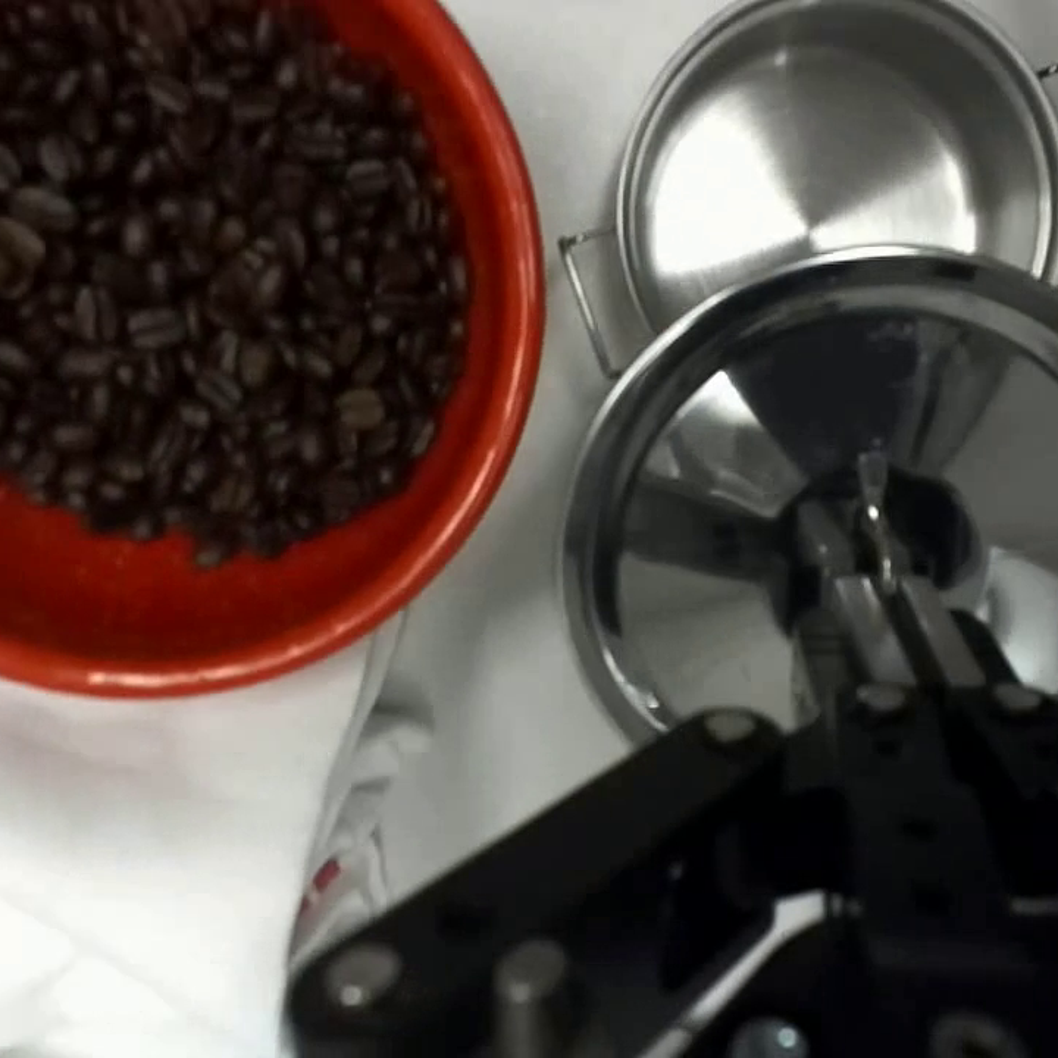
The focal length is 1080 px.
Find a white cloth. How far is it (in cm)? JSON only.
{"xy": [33, 853], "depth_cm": 23.2}
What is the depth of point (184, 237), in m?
0.241
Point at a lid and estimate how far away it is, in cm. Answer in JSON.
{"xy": [1048, 425], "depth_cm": 18.1}
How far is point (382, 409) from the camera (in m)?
0.242
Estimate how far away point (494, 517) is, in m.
0.274
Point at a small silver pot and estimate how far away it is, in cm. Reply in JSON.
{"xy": [819, 147], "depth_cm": 26.0}
